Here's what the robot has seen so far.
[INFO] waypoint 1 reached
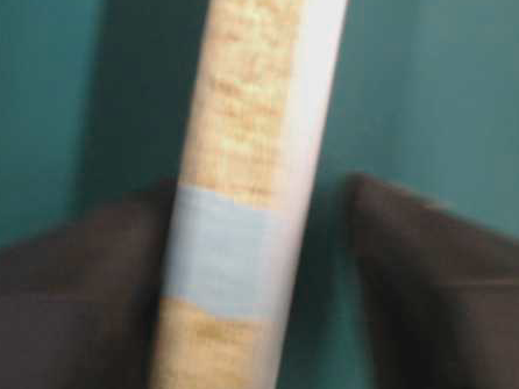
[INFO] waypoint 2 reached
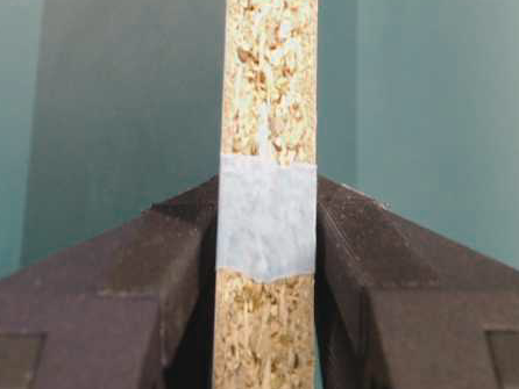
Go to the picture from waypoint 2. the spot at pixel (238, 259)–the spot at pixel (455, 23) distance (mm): 109
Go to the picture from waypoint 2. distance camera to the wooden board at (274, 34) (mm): 123
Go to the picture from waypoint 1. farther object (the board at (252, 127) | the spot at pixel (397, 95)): spot at pixel (397, 95)
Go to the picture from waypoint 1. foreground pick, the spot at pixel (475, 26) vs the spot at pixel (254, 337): spot at pixel (254, 337)
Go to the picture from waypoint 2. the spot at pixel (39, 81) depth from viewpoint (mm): 181
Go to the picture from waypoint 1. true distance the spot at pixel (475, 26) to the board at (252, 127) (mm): 64
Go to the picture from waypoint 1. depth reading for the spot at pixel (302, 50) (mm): 115
